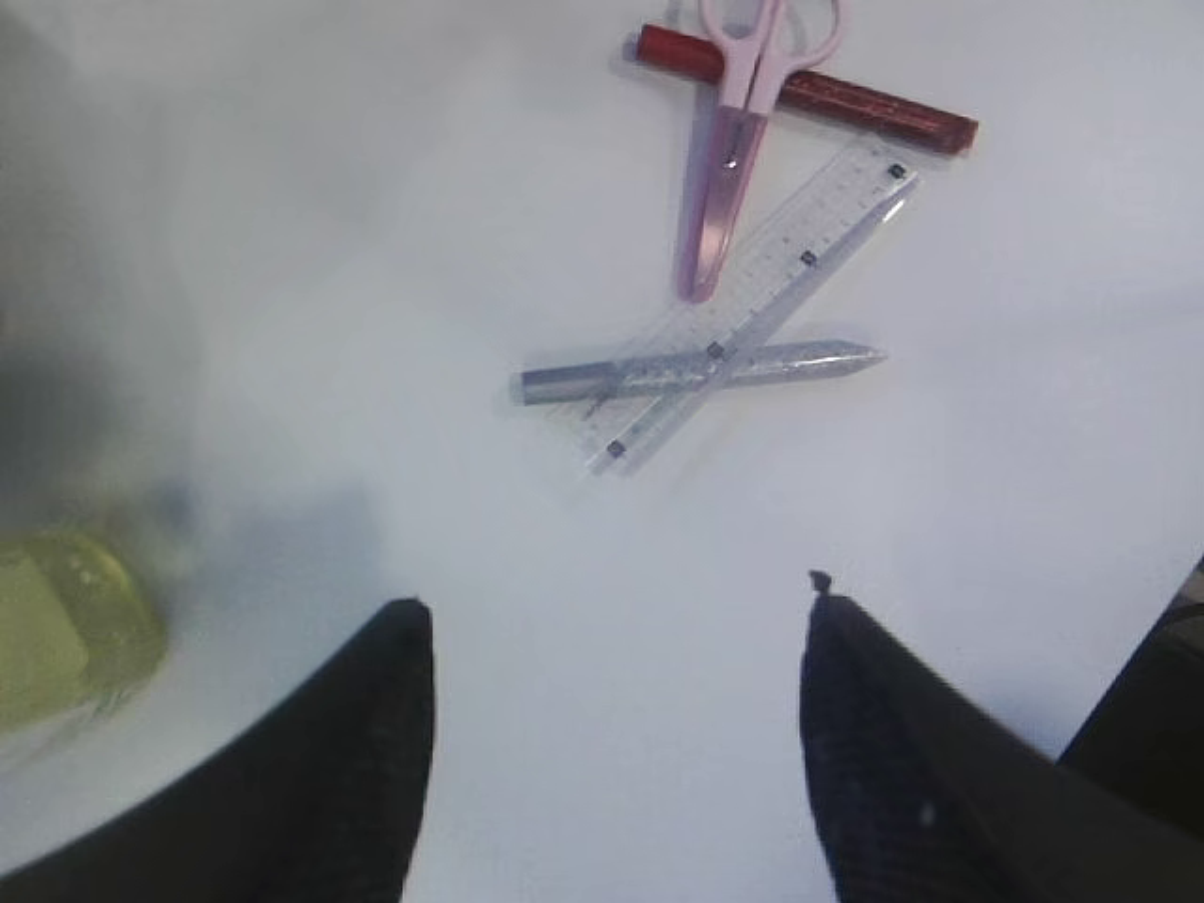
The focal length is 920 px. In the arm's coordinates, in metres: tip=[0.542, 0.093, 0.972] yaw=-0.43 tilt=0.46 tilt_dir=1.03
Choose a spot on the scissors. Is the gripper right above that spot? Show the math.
Scissors: at (759, 64)
Going straight down, the gripper lands at: (580, 562)
Offset right in the image ≈ 0.061 m
Offset up in the image ≈ 0.178 m
Image right, in the arm's axes = (cos(yaw), sin(yaw)) = (cos(-0.43), sin(-0.43)) = (0.909, -0.417)
Image up, in the arm's axes = (-sin(yaw), cos(yaw)) = (0.417, 0.909)
Move = offset right × image right + offset up × image up = 0.061 × (0.909, -0.417) + 0.178 × (0.417, 0.909) = (0.130, 0.136) m
Target = tip + move = (0.542, 0.093) + (0.130, 0.136) = (0.672, 0.229) m
Length of the move = √(0.130² + 0.136²) = 0.188 m
Lined up (within 0.02 m)? 0.188 ≥ 0.02, so no
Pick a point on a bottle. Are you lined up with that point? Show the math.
Bottle: at (81, 631)
Going straight down, the gripper lands at: (580, 562)
Offset right in the image ≈ -0.141 m
Offset up in the image ≈ -0.015 m
Image right, in the arm's axes = (cos(yaw), sin(yaw)) = (cos(-0.43), sin(-0.43)) = (0.909, -0.417)
Image up, in the arm's axes = (-sin(yaw), cos(yaw)) = (0.417, 0.909)
Move = offset right × image right + offset up × image up = -0.141 × (0.909, -0.417) + (-0.015) × (0.417, 0.909) = (-0.134, 0.045) m
Target = tip + move = (0.542, 0.093) + (-0.134, 0.045) = (0.408, 0.138) m
Length of the move = √((-0.134)² + 0.045²) = 0.141 m
Lined up (within 0.02 m)? 0.141 ≥ 0.02, so no
